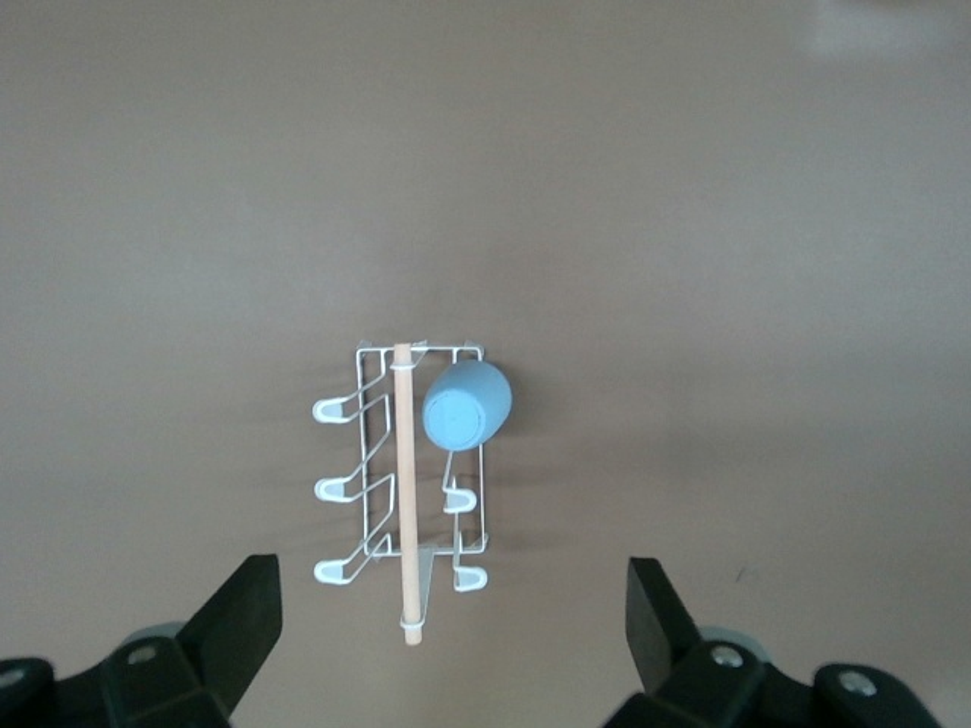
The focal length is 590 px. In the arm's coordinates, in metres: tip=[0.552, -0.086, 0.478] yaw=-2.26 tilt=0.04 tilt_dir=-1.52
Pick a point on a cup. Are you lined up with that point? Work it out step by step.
Cup: at (465, 402)
Where the gripper would land: (466, 424)
Error right in the image ≈ 0.000 m
Error up in the image ≈ 0.018 m
Image right, in the arm's axes = (cos(yaw), sin(yaw)) = (cos(-2.26), sin(-2.26)) = (-0.636, -0.772)
Image up, in the arm's axes = (-sin(yaw), cos(yaw)) = (0.772, -0.636)
Move = error right * image right + error up * image up = 0.000 * (-0.636, -0.772) + 0.018 * (0.772, -0.636) = (0.014, -0.011) m
Goal = tip + move = (0.552, -0.086) + (0.014, -0.011) = (0.566, -0.097) m
Distance to move = sqrt(0.014^2 + (-0.011)^2) = 0.018 m
Lined up (within 0.02 m)? 0.018 < 0.02, so yes
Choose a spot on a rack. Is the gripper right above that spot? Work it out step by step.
Rack: at (402, 487)
Where the gripper would land: (466, 424)
Error right in the image ≈ -0.051 m
Error up in the image ≈ -0.048 m
Image right, in the arm's axes = (cos(yaw), sin(yaw)) = (cos(-2.26), sin(-2.26)) = (-0.636, -0.772)
Image up, in the arm's axes = (-sin(yaw), cos(yaw)) = (0.772, -0.636)
Move = error right * image right + error up * image up = -0.051 * (-0.636, -0.772) + (-0.048) * (0.772, -0.636) = (-0.005, 0.070) m
Goal = tip + move = (0.552, -0.086) + (-0.005, 0.070) = (0.547, -0.016) m
Distance to move = sqrt((-0.005)^2 + 0.070^2) = 0.070 m
Lined up (within 0.02 m)? 0.070 >= 0.02, so no
